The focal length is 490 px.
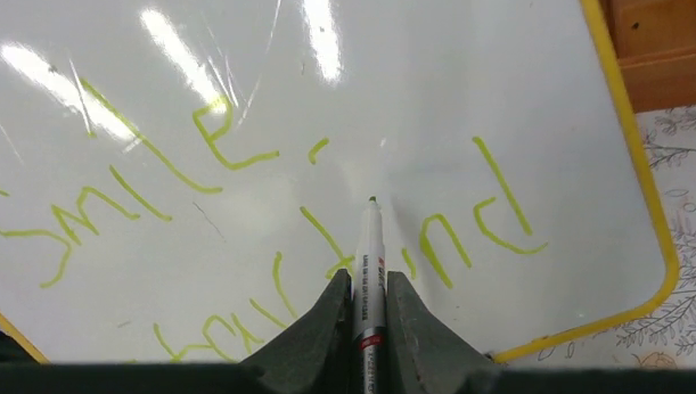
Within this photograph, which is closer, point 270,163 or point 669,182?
point 270,163

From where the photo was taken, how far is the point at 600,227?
219mm

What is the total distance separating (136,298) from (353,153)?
14.7 centimetres

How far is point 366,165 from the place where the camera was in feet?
0.727

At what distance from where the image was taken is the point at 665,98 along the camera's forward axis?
29.0cm

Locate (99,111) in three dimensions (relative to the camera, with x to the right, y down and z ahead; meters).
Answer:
(-0.110, -0.038, 0.227)

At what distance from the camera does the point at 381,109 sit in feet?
0.691

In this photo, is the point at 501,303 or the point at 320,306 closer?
the point at 320,306

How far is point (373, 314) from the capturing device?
11.7 centimetres

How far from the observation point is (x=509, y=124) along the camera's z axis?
0.206 meters

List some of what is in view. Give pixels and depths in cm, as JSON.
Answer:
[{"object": "whiteboard", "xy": [424, 47], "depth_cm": 19.8}, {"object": "white marker", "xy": [369, 262], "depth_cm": 13.7}]

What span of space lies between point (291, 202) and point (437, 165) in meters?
0.070

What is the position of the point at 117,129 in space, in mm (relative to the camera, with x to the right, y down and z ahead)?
(-104, -30, 230)

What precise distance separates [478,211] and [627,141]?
0.223ft

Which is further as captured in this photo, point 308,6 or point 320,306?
point 308,6

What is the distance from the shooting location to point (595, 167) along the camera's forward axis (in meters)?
0.208

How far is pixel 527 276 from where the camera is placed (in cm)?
23.4

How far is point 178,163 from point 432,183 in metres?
0.117
